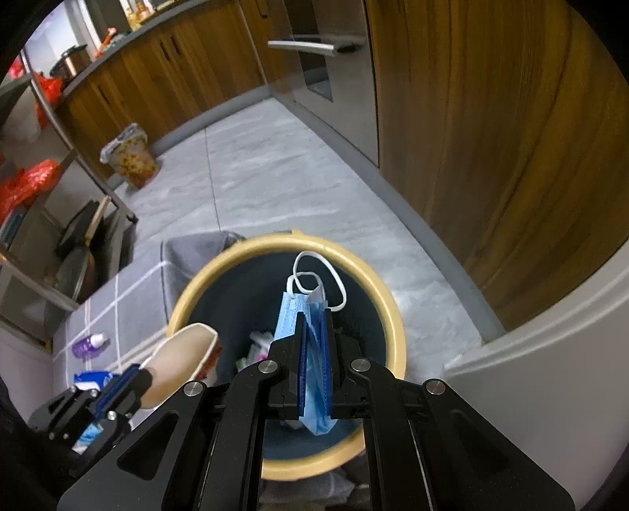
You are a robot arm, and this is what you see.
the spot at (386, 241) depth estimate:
22.0 inches
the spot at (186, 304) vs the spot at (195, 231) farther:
the spot at (195, 231)
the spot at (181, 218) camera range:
30.1 inches
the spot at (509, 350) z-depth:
7.0 inches
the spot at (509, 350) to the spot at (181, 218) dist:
36.7 inches
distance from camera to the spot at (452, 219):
13.9 inches
